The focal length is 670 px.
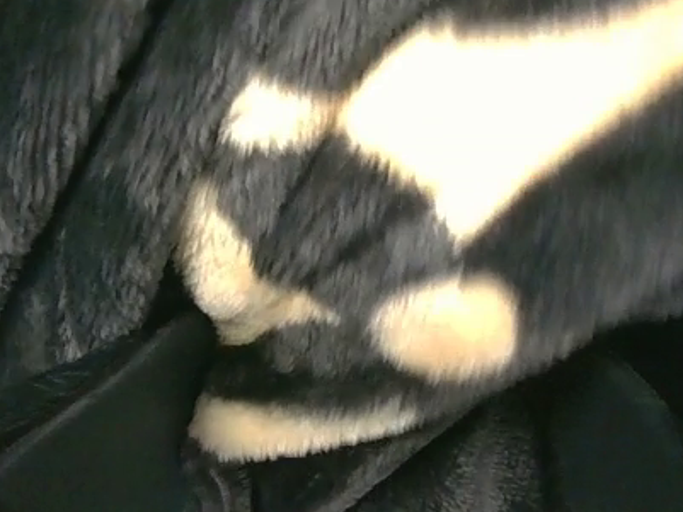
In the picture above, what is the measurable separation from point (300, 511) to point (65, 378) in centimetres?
5.6

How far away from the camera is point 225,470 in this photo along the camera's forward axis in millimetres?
137

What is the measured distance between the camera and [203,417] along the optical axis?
0.126 m

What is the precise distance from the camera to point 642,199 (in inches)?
3.30

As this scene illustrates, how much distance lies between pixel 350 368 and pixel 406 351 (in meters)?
0.013

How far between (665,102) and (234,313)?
0.073 meters

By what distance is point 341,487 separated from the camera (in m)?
0.126

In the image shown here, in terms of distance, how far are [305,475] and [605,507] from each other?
0.058m

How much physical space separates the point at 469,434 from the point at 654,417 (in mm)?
43

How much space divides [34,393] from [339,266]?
0.148 ft

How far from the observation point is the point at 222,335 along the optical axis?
127 mm

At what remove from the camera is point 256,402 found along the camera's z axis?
121 mm

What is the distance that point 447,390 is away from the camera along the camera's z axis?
4.00 inches

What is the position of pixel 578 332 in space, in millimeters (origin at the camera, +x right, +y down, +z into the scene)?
(33, 11, 91)

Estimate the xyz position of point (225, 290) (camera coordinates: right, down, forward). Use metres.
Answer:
(-0.018, 0.005, 0.107)

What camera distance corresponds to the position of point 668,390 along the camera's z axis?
0.088 metres

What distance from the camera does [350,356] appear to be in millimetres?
108

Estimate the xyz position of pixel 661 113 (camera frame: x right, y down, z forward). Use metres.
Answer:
(0.040, -0.018, 0.080)
